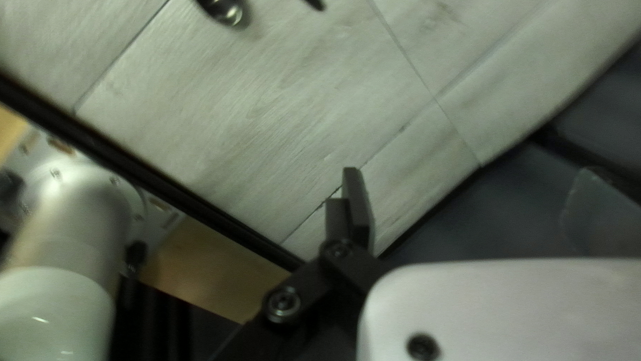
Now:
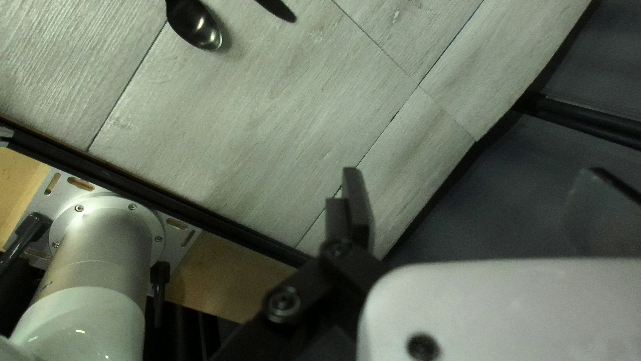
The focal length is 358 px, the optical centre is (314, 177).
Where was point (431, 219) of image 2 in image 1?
[419, 234]
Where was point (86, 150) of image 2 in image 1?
[72, 112]
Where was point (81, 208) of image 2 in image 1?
[58, 173]
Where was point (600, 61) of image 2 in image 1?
[618, 105]
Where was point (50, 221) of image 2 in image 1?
[22, 182]
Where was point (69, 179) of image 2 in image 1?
[49, 141]
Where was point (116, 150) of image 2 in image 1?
[105, 116]
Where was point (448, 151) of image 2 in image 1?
[451, 172]
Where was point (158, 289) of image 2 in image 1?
[132, 269]
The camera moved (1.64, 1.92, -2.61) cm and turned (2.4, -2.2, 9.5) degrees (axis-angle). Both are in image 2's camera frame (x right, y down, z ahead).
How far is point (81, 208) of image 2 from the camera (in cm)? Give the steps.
Match in image 1: (58, 173)
Lens distortion: small
Without the rotation = (58, 173) rotated by (-2.4, 2.2, -9.5) degrees = (81, 228)
Parallax in y = 228 - 208 = 20 px
Pixels from centre = 228 - 177 = 51 px
Depth = (focal length * move down - pixels from centre * move ahead) / parallax = (358 * 1.92 - 51 * (-2.61)) / 20 = (687.36 - (-133.11)) / 20 = 820.47 / 20 = 41.0 cm
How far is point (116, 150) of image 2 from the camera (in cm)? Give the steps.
Match in image 1: (105, 116)
Lens distortion: small
Without the rotation = (105, 116) rotated by (-2.4, 2.2, -9.5) degrees = (118, 166)
Parallax in y = 166 - 150 = 16 px
Pixels from centre = 166 - 177 = -11 px
Depth = (focal length * move down - pixels from centre * move ahead) / parallax = (358 * 1.92 - (-11) * (-2.61)) / 16 = (687.36 - 28.71) / 16 = 658.65 / 16 = 41.2 cm
